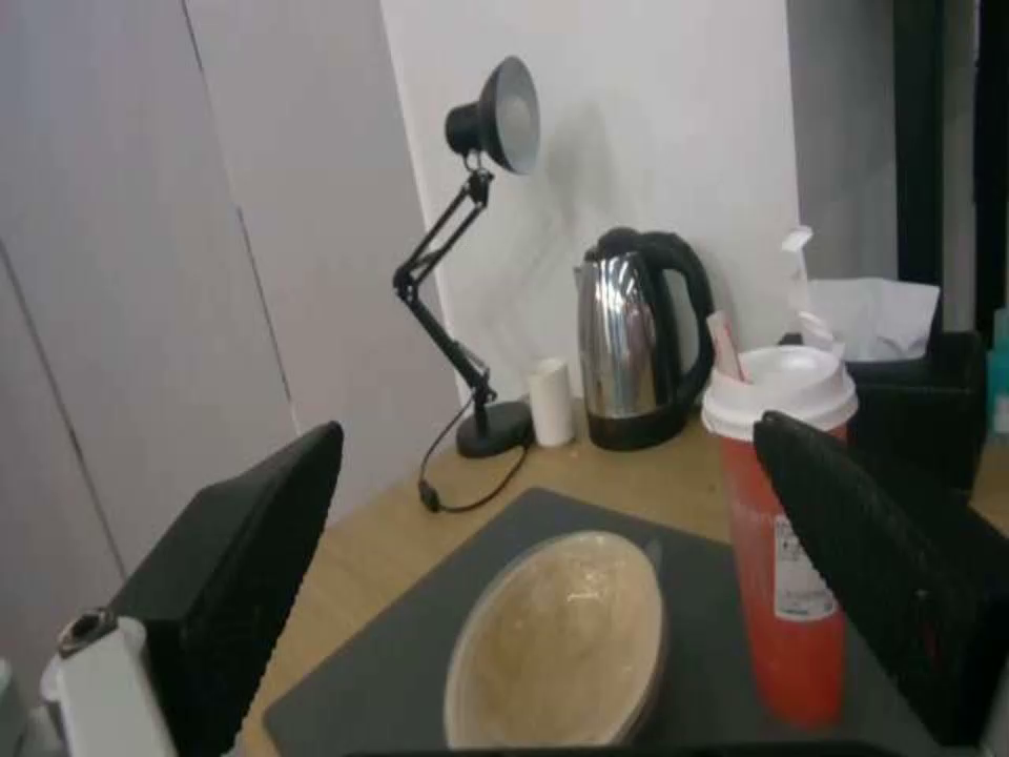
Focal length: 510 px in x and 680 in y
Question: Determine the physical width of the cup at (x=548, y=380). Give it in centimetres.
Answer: 6.5

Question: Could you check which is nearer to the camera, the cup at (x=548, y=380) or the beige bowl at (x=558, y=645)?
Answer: beige bowl

